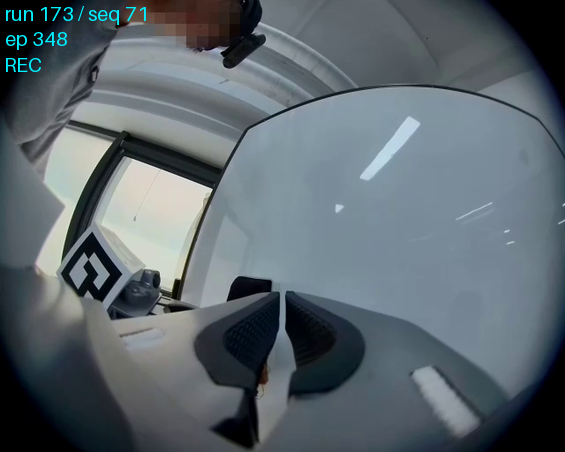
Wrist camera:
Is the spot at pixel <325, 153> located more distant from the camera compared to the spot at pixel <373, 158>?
yes
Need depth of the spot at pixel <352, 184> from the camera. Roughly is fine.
17 centimeters
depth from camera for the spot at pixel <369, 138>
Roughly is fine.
18 centimeters
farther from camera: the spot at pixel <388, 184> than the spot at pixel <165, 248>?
no
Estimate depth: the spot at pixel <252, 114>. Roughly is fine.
65 centimeters
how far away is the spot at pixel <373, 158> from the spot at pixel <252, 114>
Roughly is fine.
80 centimeters
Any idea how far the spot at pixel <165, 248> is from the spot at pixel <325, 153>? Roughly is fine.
97 centimeters
